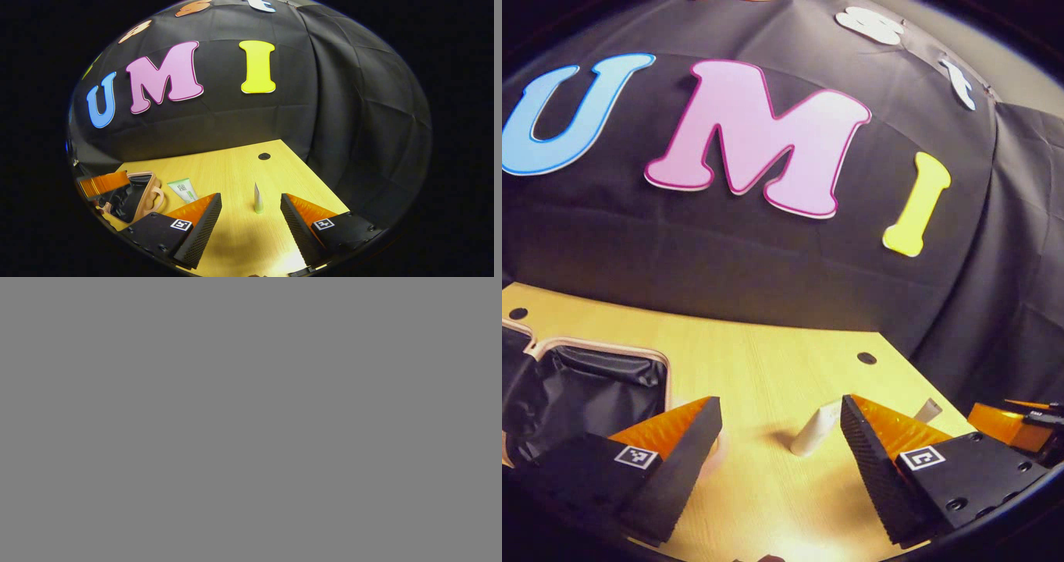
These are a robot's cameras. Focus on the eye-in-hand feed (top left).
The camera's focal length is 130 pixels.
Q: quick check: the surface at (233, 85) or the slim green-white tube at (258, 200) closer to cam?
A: the slim green-white tube at (258, 200)
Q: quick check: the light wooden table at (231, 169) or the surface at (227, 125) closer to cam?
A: the light wooden table at (231, 169)
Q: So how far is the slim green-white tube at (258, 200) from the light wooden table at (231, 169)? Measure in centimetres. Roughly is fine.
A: approximately 26 cm
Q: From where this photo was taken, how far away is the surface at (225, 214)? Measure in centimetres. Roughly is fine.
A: approximately 29 cm
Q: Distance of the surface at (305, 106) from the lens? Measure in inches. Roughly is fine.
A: approximately 24 in
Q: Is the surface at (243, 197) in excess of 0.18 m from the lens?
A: yes
